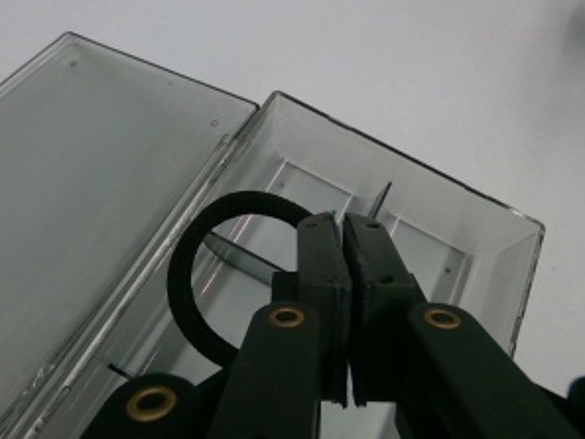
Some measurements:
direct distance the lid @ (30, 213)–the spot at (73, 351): 8.9 cm
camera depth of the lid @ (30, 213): 18.9 cm
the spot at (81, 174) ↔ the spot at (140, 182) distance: 2.7 cm
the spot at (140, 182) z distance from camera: 20.1 cm
